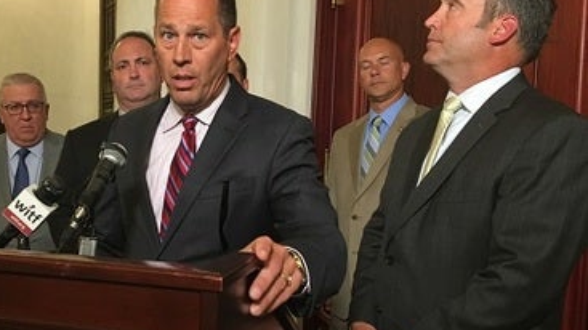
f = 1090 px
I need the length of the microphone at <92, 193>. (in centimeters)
21
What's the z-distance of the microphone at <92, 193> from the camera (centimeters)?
179
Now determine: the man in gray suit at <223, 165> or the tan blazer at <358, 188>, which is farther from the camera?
tan blazer
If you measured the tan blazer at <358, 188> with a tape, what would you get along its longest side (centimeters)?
64
